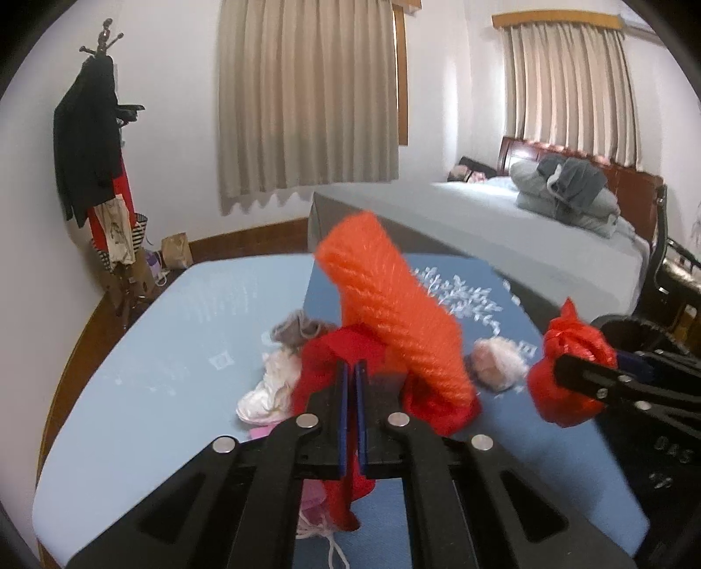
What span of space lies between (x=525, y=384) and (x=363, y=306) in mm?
204

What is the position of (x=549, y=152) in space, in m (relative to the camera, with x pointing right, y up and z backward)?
(1.855, 1.362, -1.698)

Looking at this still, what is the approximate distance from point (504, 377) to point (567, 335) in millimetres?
97

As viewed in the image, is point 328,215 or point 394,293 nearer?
point 394,293

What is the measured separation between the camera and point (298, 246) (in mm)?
2139

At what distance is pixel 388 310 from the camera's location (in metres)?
0.153

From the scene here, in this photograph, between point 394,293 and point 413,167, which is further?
point 413,167

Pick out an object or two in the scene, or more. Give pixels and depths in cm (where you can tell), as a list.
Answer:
- small grey-brown wad [298, 331]: 21.8 cm
- crumpled white wrapper [267, 390]: 19.3 cm
- grey-covered bed [504, 228]: 86.9 cm
- pink face mask [313, 504]: 12.7 cm
- crumpled red cloth [327, 372]
- white tissue ball [500, 366]: 20.6 cm

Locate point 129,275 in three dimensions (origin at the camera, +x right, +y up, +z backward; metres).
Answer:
(-1.195, 0.126, -1.087)

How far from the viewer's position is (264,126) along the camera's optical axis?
1.583 metres

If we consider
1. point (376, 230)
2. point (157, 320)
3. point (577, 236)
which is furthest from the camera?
point (577, 236)

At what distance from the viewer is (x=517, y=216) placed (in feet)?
3.598

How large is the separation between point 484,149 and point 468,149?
0.234 metres

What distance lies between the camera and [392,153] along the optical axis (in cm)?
212.2

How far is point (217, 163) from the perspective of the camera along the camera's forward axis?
1.612 m

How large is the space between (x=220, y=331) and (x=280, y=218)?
75.94 inches

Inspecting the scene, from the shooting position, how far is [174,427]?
0.596 feet

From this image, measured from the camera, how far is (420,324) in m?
0.173
